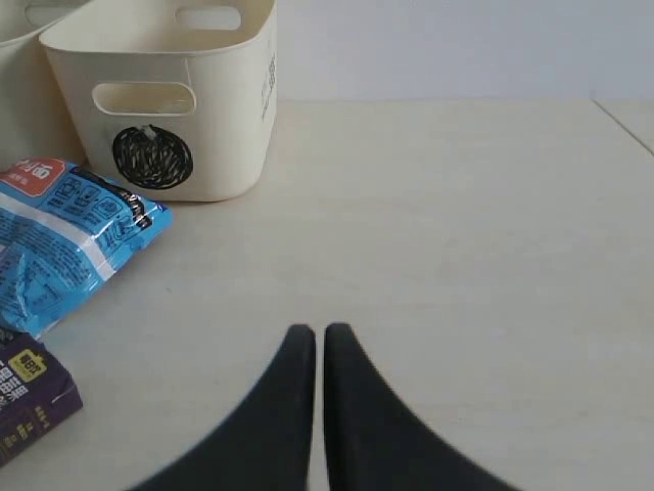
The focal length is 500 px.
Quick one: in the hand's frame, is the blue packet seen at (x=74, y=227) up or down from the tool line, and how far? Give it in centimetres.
down: 5.6

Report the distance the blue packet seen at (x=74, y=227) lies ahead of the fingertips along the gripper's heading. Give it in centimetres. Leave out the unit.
23.7

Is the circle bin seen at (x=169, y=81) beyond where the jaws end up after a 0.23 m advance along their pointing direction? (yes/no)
Yes

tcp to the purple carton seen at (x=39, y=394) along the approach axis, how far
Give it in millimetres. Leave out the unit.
128

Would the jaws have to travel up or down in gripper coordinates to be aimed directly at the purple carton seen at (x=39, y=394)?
down

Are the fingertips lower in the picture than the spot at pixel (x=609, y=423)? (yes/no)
No

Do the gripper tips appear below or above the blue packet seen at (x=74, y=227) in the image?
Below

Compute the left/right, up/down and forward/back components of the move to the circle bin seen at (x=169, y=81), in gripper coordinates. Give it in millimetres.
left: 115 / up: 39 / forward: 300

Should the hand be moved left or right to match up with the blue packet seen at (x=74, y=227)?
left

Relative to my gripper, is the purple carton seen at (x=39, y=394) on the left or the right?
left

